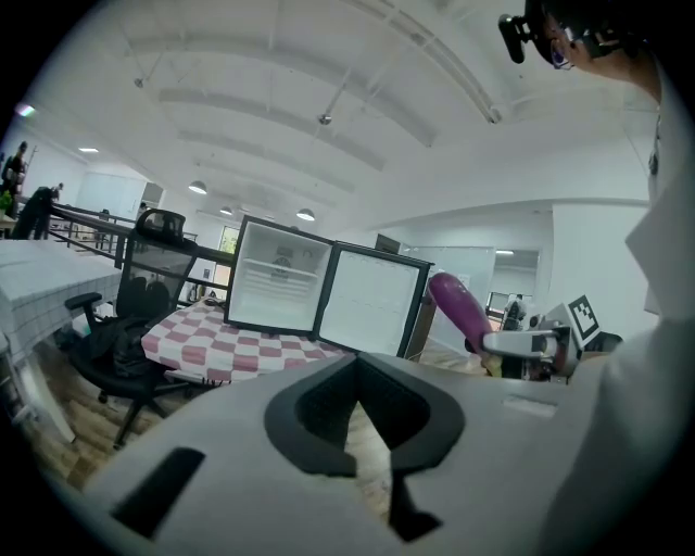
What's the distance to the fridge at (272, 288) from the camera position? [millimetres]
859 mm

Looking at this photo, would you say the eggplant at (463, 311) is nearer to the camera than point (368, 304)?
yes

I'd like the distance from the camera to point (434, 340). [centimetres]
334.9 cm

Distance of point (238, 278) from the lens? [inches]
24.9 in

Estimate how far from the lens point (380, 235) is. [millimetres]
4175 mm

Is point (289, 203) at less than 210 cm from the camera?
no

